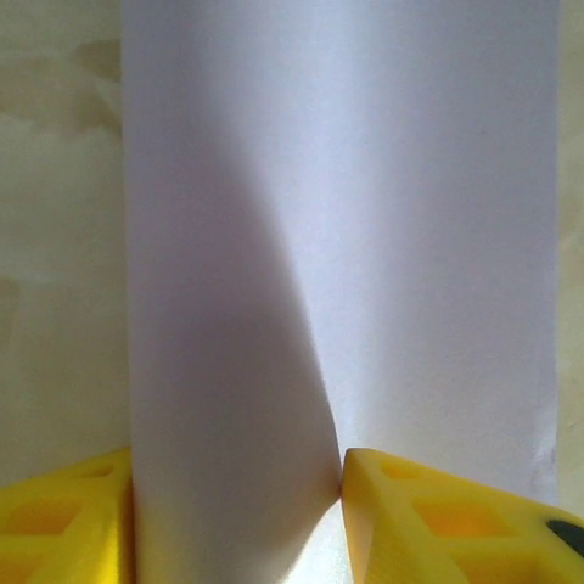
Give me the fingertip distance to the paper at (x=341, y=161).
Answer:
6 cm
